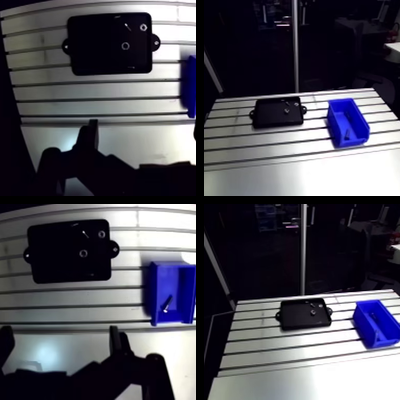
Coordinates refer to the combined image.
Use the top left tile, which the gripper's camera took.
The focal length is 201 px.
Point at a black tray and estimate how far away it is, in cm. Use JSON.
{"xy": [95, 46], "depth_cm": 48.0}
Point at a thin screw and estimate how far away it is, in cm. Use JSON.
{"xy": [127, 24], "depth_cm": 45.4}
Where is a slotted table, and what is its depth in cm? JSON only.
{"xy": [101, 91], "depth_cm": 53.2}
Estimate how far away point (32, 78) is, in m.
0.527
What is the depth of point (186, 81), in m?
0.509
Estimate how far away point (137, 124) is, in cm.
56.3
